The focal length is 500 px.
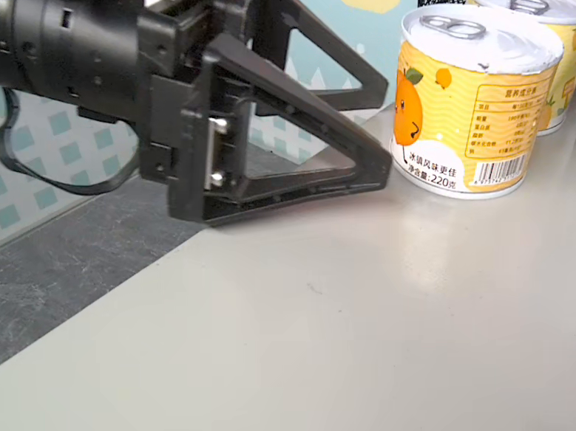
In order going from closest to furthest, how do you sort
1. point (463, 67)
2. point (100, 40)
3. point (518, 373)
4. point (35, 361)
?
point (518, 373)
point (35, 361)
point (463, 67)
point (100, 40)

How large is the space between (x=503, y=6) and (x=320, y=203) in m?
0.146

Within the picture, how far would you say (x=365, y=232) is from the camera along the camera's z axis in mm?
216

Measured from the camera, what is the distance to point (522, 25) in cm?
23.3

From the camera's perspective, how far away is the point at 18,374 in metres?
0.171

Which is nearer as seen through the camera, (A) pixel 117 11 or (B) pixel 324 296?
(B) pixel 324 296

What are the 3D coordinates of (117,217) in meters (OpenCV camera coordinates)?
(-0.248, 0.008, 0.834)

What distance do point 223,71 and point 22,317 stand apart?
0.599 m

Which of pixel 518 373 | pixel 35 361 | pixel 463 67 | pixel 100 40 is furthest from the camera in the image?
pixel 100 40

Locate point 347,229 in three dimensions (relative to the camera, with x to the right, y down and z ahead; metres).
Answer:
(0.027, 0.006, 0.218)

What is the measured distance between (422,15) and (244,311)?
15.9cm

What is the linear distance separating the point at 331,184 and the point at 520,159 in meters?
0.093

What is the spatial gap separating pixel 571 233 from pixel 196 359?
0.552ft

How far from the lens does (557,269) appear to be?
0.627ft

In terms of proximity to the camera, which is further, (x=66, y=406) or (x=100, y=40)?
(x=100, y=40)

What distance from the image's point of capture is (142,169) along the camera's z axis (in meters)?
0.226

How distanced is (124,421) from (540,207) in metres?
0.193

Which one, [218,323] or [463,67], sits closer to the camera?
[218,323]

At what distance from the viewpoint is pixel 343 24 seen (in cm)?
79.2

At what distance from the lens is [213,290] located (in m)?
0.194

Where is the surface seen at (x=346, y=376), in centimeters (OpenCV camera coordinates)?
(2.0, 5.0, 15.9)

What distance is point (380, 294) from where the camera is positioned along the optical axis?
18.6cm

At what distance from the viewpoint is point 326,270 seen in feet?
0.652
